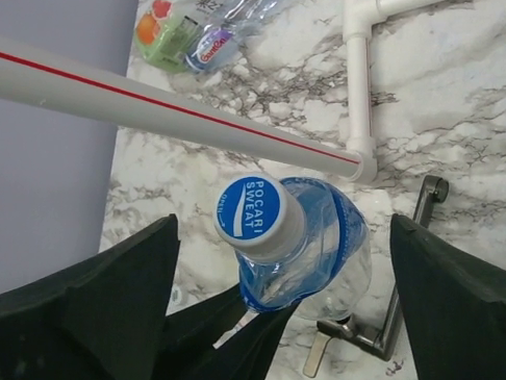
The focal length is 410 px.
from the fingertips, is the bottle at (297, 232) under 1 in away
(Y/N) Y.
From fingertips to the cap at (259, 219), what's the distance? Something like 0.009 m.
